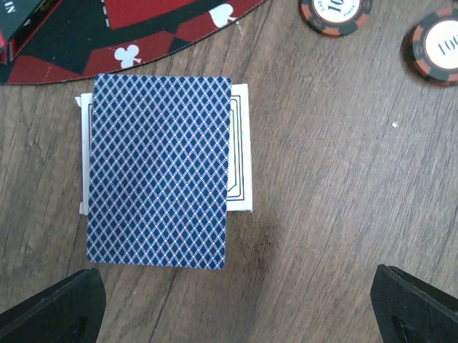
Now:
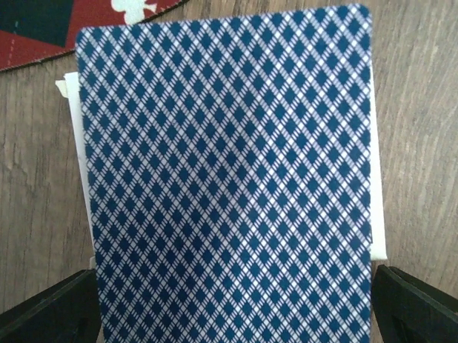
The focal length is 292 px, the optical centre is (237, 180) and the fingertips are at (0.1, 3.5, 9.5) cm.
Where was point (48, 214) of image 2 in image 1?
[51, 177]
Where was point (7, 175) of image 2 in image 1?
[27, 149]
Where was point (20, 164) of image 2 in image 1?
[38, 142]
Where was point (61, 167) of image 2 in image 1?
[66, 147]
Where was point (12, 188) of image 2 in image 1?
[29, 158]
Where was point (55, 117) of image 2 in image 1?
[68, 116]
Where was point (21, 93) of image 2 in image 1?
[48, 99]
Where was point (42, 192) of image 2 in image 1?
[50, 162]
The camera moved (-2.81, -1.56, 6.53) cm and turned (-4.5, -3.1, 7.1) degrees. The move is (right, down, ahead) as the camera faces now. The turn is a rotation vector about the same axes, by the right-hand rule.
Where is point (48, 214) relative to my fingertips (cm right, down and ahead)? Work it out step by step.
Match in image 1: (51, 177)
Lens distortion: small
Corrected for the turn = (51, 177) rotated by (4.5, 3.1, -7.1) degrees = (72, 176)
Shift in y = 176 - 214 = -38 px
Pixels from centre = 176 - 180 = -4 px
Depth = (focal length * move down - pixels from centre * move ahead) / shift = (292 * (-1.56) - (-4) * 6.53) / (-38) = (-455.52 - (-26.12)) / (-38) = -429.4 / (-38) = 11.3 cm
Right of the camera = (x - centre x) * depth / focal length = (48 - 237) * 11.3 / 292 = -7.3 cm
Down from the camera = (y - centre y) * depth / focal length = (214 - 180) * 11.3 / 292 = 1.3 cm
From the fingertips = (right, down, depth) - fingertips = (-7.3, 1.3, 11.3) - (0.1, 3.5, 9.5) = (-7.4, -2.2, 1.8) cm
Between the fingers? no
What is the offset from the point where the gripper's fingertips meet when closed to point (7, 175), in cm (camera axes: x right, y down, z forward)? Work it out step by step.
Match in image 1: (27, 149)
Lens distortion: small
Corrected for the turn = (27, 149) rotated by (4.5, 3.1, -7.1) degrees = (45, 152)
Shift in x = 45 - 7 = 38 px
Pixels from centre = 45 - 237 = -192 px
Depth = (focal length * move right - pixels from centre * move ahead) / shift = (292 * (-2.81) - (-192) * 6.53) / 38 = (-820.52 - (-1253.76)) / 38 = 433.24 / 38 = 11.4 cm
Right of the camera ≈ -9.2 cm
Down from the camera ≈ -0.2 cm
From the fingertips = (right, down, depth) - fingertips = (-9.2, -0.2, 11.4) - (0.1, 3.5, 9.5) = (-9.3, -3.7, 1.9) cm
Between the fingers? no
